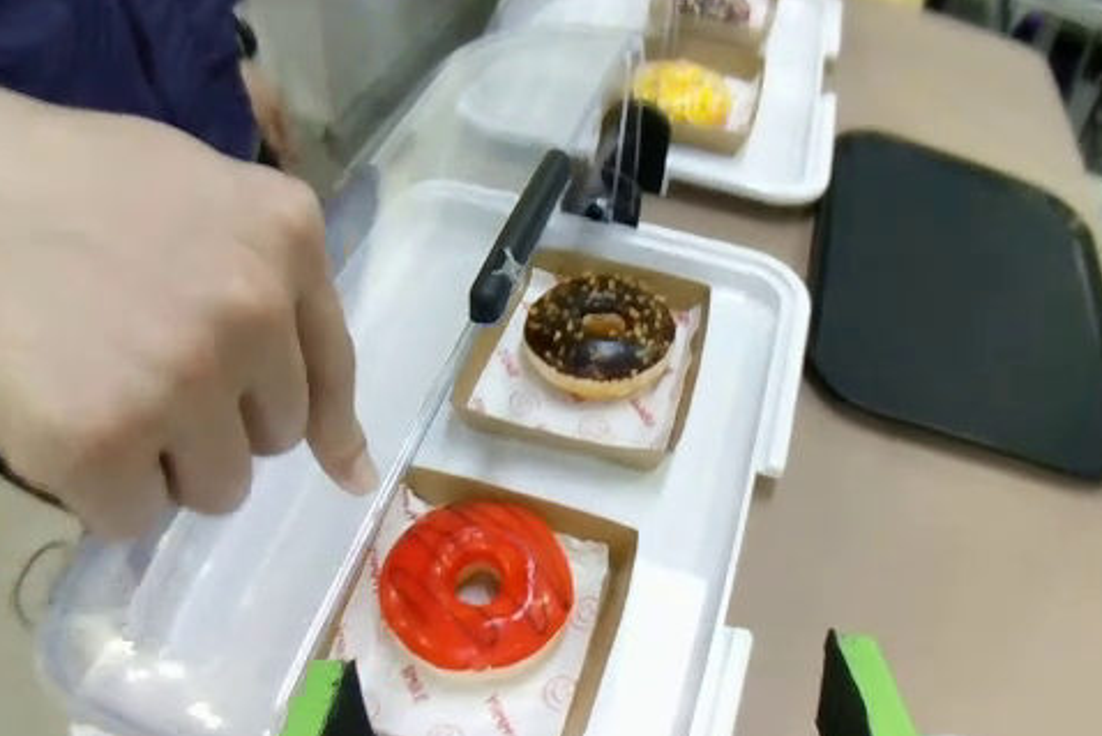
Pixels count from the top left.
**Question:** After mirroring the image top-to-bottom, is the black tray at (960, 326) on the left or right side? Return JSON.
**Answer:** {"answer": "right"}

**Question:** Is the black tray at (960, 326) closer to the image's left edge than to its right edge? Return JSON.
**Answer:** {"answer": "no"}

